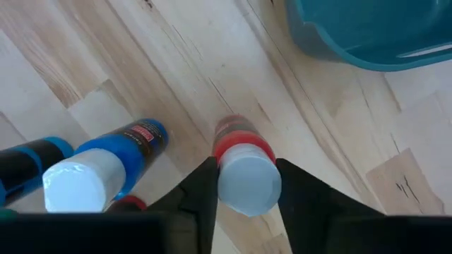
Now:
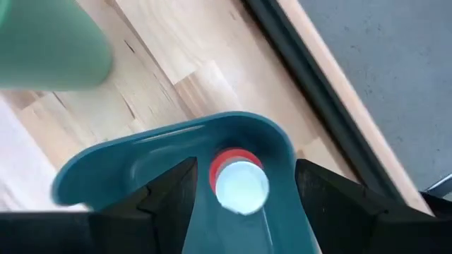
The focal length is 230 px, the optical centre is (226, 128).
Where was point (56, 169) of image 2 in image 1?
out of view
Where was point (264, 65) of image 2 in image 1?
out of view
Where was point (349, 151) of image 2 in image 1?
out of view
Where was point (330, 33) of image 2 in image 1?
out of view
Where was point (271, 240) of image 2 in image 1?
out of view
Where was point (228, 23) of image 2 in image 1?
out of view
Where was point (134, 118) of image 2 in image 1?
out of view
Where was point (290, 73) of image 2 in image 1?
out of view
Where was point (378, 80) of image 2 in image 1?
out of view
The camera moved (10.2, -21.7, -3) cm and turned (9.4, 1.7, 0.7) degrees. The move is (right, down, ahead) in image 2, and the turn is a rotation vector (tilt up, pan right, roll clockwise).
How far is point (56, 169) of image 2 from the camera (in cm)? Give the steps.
Match in image 1: out of view, so can't triangulate
Depth by eye ≈ 20.8 cm
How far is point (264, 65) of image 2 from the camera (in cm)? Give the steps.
Match in image 1: out of view, so can't triangulate
Depth by eye ≈ 21.7 cm
